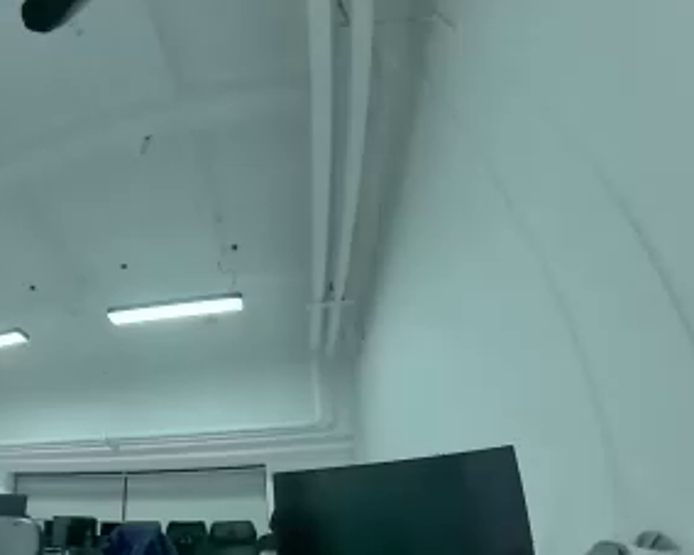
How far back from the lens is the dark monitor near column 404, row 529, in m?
0.734
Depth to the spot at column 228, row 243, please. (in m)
3.222
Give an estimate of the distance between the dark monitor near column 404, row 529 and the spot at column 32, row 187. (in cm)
325.8
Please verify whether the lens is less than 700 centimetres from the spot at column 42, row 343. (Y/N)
Y
